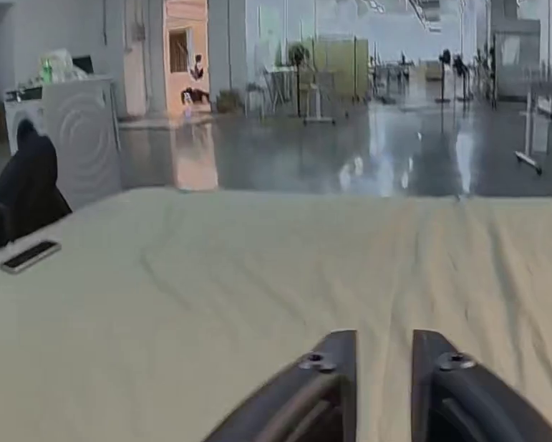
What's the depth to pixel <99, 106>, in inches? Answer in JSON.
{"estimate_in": 101}
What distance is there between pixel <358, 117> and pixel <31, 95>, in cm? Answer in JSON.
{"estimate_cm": 446}
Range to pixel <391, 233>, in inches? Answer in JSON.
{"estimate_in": 33}
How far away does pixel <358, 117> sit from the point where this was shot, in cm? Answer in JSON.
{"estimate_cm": 567}
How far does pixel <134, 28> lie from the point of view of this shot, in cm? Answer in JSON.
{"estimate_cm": 698}
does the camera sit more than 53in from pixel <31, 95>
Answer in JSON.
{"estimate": true}
